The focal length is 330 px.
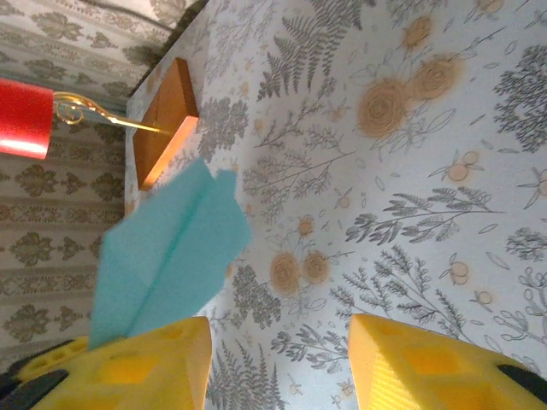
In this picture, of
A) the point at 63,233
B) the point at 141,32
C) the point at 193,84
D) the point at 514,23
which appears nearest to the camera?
the point at 514,23

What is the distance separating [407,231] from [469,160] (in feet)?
0.199

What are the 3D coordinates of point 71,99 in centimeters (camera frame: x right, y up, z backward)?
(-29.5, 15.2, -47.6)

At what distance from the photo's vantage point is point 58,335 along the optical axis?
65.9cm

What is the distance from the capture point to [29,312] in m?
0.636

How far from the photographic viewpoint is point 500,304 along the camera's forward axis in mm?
187

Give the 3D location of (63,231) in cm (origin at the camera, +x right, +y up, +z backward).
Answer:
(-44.8, -5.6, -69.8)

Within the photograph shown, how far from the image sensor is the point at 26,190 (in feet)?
2.199

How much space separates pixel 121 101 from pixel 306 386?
745 mm

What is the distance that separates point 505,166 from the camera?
189 mm

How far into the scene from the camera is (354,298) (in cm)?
26.1

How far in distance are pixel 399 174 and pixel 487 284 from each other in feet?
0.292

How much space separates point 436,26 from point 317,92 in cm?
10.9

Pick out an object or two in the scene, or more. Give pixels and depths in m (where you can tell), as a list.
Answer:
- plane (171,248)
- block (164,120): 0.534 m

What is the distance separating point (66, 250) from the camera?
2.279ft

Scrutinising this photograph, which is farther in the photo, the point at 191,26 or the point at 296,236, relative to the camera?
the point at 191,26

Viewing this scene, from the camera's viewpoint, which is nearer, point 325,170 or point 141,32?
point 325,170

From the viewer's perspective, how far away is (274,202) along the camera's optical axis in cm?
34.2
